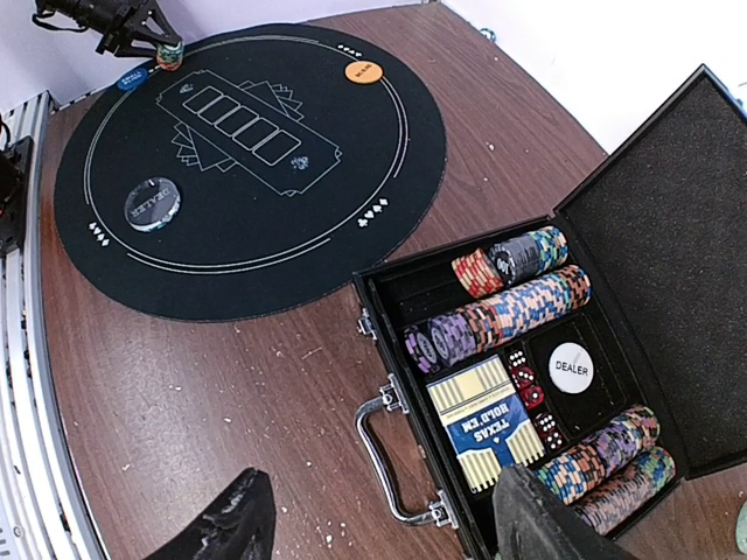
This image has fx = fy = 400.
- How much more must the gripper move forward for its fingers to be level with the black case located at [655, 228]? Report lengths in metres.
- 0.212 metres or so.
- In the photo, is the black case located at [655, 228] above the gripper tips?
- Yes.
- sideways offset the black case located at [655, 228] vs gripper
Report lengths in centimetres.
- It's 23.4 centimetres to the right.
